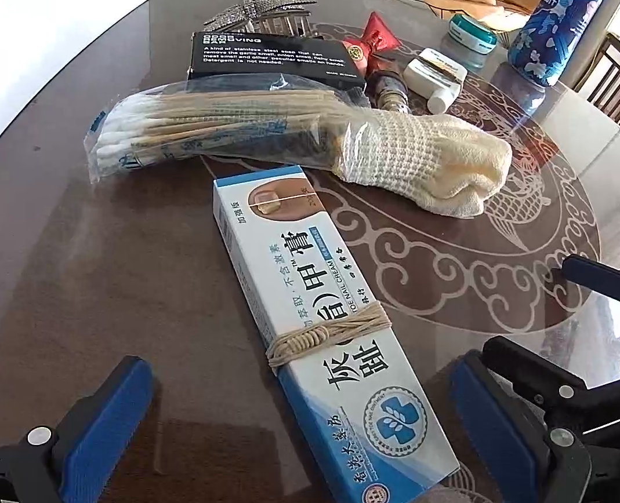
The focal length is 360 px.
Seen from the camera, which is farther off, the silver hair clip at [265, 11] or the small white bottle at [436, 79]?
small white bottle

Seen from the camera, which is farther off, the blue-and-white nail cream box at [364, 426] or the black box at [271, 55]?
black box

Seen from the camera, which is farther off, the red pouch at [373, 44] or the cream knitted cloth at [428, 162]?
red pouch

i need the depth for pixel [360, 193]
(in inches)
7.5

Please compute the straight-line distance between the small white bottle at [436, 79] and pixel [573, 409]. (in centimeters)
26.7

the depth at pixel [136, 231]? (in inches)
5.8

